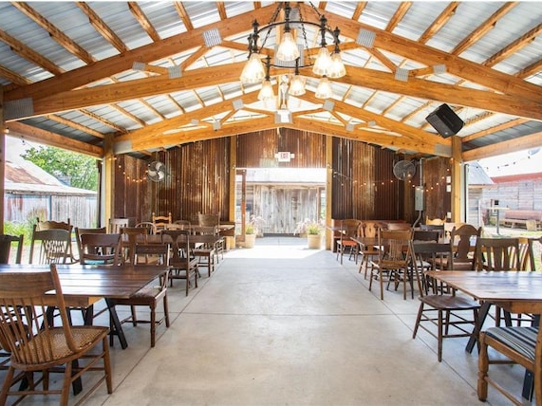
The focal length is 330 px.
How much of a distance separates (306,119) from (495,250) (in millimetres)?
6234

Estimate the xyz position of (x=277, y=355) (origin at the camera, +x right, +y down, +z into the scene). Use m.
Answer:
(0.06, 1.39, 2.96)

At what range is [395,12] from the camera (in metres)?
3.96

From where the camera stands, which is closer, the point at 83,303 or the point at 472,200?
the point at 83,303

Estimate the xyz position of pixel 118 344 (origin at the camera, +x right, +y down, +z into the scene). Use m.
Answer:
(-1.50, 1.39, 3.22)

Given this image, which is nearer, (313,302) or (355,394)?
(355,394)

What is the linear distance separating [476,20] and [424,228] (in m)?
4.05

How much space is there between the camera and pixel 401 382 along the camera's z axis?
8.21 ft

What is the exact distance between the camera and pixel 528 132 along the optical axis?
5928mm

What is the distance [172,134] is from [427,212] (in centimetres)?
706

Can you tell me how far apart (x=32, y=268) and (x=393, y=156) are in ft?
31.1

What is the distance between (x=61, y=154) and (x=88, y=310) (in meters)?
18.6

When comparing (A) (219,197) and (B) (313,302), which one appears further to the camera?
(A) (219,197)

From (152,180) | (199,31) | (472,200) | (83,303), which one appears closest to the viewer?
(83,303)

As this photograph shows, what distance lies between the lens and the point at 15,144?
16645 millimetres

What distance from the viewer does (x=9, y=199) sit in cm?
967

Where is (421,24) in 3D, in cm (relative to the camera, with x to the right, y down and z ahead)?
(188, -222, 401)

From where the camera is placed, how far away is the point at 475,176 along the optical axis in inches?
399

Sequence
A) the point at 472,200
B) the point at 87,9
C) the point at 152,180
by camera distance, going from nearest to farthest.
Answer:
the point at 87,9 → the point at 152,180 → the point at 472,200

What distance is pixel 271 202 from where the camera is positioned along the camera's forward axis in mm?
13237

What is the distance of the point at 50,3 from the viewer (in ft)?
10.7

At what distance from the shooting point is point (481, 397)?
2239 millimetres

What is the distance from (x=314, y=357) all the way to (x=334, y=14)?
4216 mm
